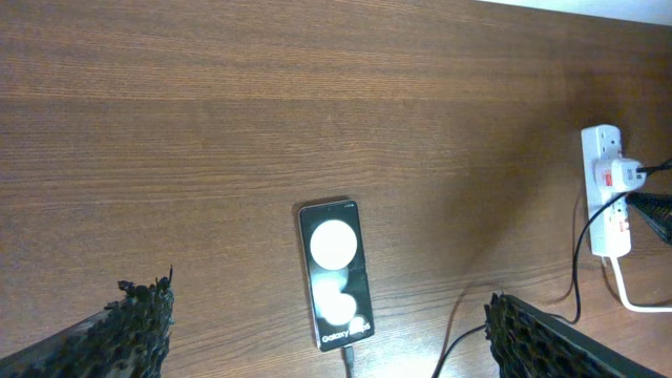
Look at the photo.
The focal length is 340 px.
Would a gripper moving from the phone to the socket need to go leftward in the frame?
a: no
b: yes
a

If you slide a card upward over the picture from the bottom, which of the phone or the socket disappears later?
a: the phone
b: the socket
b

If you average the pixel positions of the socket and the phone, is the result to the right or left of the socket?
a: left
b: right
a

